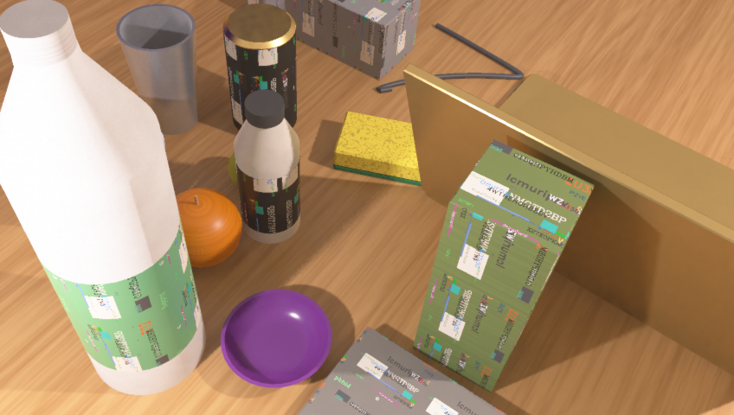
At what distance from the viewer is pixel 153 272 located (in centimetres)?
43.2

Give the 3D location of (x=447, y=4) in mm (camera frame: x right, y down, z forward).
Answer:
(101, -255, 883)

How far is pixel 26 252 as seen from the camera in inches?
23.97

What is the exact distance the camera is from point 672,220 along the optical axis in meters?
0.434

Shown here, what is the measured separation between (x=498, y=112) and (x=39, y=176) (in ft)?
0.918

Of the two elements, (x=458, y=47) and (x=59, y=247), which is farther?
(x=458, y=47)

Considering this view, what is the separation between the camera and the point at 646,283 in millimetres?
535

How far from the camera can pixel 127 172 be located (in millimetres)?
366

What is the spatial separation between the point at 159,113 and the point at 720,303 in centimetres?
51.2

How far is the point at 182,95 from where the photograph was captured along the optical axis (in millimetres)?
670

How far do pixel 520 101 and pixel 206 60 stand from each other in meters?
0.350

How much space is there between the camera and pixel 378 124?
701mm

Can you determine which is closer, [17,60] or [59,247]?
[17,60]

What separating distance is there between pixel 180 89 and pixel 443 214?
0.275 metres

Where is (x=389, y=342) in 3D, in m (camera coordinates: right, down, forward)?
(0.018, 0.108, 0.560)

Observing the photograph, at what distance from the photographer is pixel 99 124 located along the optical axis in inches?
13.80

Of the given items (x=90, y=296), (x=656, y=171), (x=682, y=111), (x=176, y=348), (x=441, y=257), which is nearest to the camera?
(x=90, y=296)
